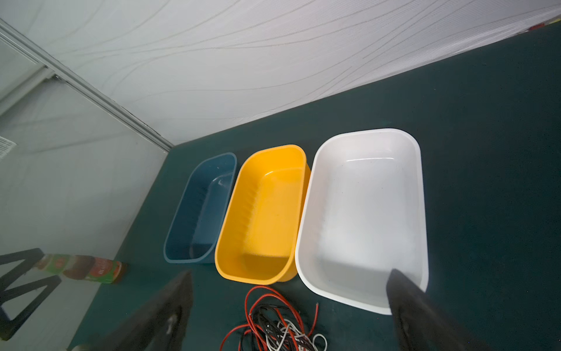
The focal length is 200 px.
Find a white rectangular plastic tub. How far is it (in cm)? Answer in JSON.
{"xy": [363, 228], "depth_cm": 32.6}
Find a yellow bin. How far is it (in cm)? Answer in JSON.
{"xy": [256, 246], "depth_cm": 40.5}
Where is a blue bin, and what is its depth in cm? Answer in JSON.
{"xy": [195, 227], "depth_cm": 51.2}
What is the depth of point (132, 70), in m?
0.571
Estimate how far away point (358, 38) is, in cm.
43.9
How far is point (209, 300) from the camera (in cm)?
39.5
